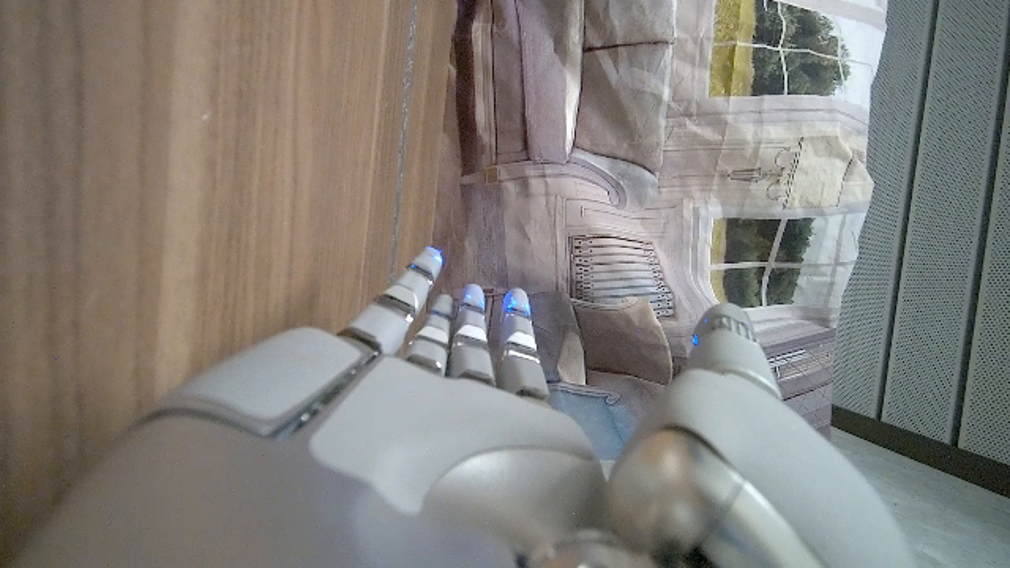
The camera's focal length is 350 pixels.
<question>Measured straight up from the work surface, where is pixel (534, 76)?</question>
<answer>Approx. 145 mm</answer>
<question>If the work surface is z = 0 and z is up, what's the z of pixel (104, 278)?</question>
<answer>Approx. 0 mm</answer>
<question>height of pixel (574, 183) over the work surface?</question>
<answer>Approx. 228 mm</answer>
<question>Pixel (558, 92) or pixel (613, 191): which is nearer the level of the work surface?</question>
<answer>Pixel (558, 92)</answer>
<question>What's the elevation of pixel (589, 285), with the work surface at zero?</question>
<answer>Approx. 273 mm</answer>
